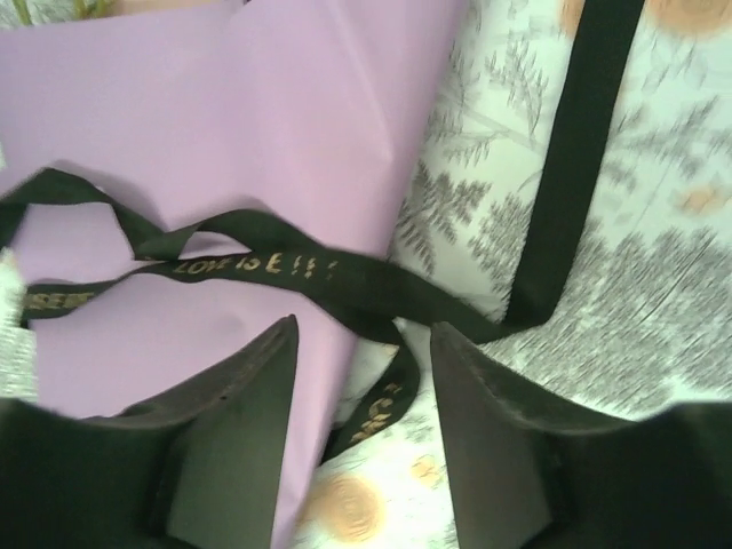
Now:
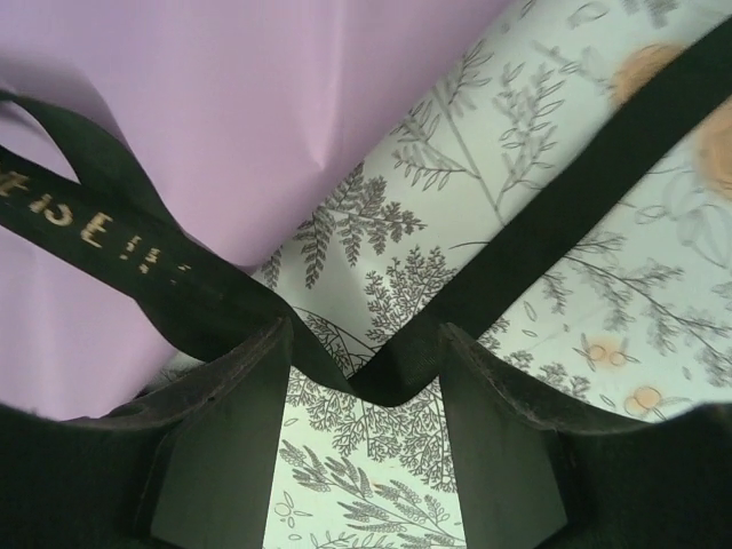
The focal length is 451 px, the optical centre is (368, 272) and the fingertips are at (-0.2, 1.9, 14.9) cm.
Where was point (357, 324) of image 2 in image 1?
[482, 284]
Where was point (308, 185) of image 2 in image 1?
[389, 171]
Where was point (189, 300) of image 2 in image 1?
[344, 286]
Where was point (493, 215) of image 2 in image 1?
[532, 153]
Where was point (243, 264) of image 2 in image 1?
[371, 248]
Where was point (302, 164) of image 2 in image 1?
[378, 163]
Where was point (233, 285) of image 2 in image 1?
[369, 268]
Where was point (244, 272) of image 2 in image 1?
[373, 258]
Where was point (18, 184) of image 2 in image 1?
[227, 261]
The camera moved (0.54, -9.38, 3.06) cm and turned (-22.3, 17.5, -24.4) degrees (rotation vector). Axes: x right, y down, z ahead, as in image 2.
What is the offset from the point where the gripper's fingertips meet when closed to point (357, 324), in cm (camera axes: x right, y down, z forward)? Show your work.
In image 1: (482, 284)
Lens distortion: small
With the camera's turn undone = (482, 284) rotated by (22.3, -17.5, 24.4) degrees = (369, 126)
Parallax in y = 126 − 324 = -198 px
Pixels from centre = 126 − 272 = -146 px
Depth = (focal length × move down − pixels from centre × move ahead) / parallax = (451 × (-9.38) − (-146) × 3.06) / (-198) = (-4230.38 − (-446.76)) / (-198) = -3783.62 / (-198) = 19.1 cm
Right of the camera = (x − centre x) × depth / focal length = (357 − 368) × 19.1 / 451 = -0.5 cm
Down from the camera = (y − centre y) × depth / focal length = (324 − 272) × 19.1 / 451 = 2.2 cm
Offset = (right, down, depth) − fingertips = (-0.5, 2.2, 19.1) − (-0.2, 1.9, 14.9) = (-0.3, 0.3, 4.2) cm
Is that point where the fingertips would close? no
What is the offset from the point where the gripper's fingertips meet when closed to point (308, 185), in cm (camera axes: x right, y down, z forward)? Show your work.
In image 1: (389, 171)
Lens distortion: small
With the camera's turn undone = (389, 171) rotated by (22.3, -17.5, 24.4) degrees = (334, -52)
Parallax in y = -52 − 185 = -237 px
Pixels from centre = -52 − 272 = -324 px
Depth = (focal length × move down − pixels from centre × move ahead) / parallax = (451 × (-9.38) − (-324) × 3.06) / (-237) = (-4230.38 − (-991.44)) / (-237) = -3238.94 / (-237) = 13.7 cm
Right of the camera = (x − centre x) × depth / focal length = (308 − 368) × 13.7 / 451 = -1.8 cm
Down from the camera = (y − centre y) × depth / focal length = (185 − 272) × 13.7 / 451 = -2.6 cm
Offset = (right, down, depth) − fingertips = (-1.8, -2.6, 13.7) − (-0.2, 1.9, 14.9) = (-1.6, -4.5, -1.2) cm
Is that point where the fingertips would close? no
